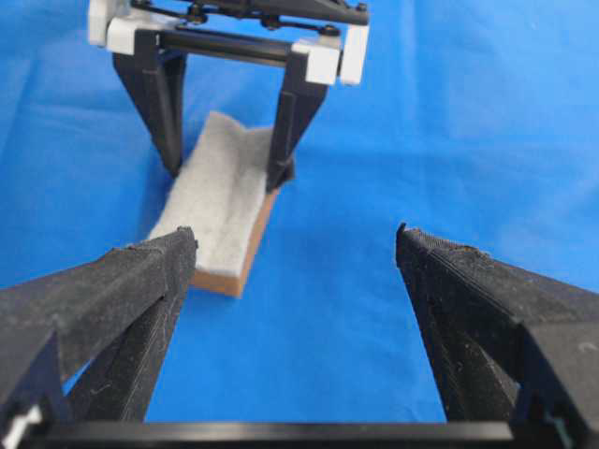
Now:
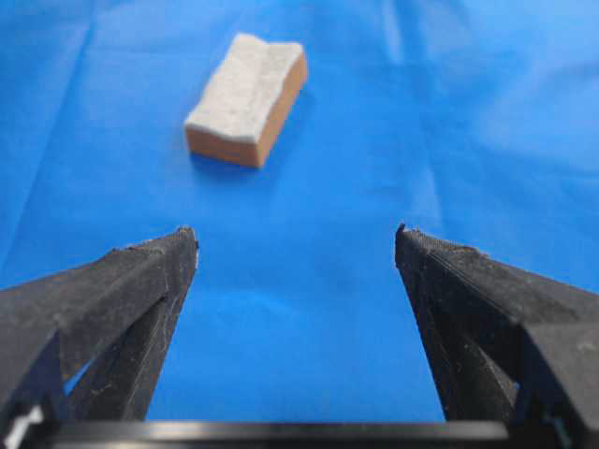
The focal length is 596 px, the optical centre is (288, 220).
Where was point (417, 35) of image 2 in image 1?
[445, 106]
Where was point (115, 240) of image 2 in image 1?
hidden
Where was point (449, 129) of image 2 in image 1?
hidden
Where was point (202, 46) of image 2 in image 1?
hidden
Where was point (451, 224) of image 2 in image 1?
hidden
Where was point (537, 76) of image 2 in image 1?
[588, 184]
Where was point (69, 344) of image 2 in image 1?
on the gripper
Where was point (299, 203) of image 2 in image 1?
[279, 367]
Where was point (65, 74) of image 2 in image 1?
out of view
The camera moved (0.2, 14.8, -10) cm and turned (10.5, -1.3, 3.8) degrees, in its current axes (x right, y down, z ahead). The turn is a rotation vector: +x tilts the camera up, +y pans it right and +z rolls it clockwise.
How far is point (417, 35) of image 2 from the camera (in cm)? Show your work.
Same point in image 1: (445, 106)
Lens distortion: small
With the camera's turn undone = (445, 106) rotated by (-10.5, 1.3, -3.8) degrees = (452, 206)
Disparity in y = 206 - 35 = 171 px
Pixels from centre = 206 - 220 = -14 px
Depth = (focal length × move down - pixels from centre × move ahead) / disparity = (596 × 14.8 - (-14) × (-10)) / 171 = (8820.8 - 140) / 171 = 8680.8 / 171 = 50.8 cm
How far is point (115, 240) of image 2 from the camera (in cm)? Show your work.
Same point in image 1: hidden, so can't triangulate
Depth ≈ 38.2 cm
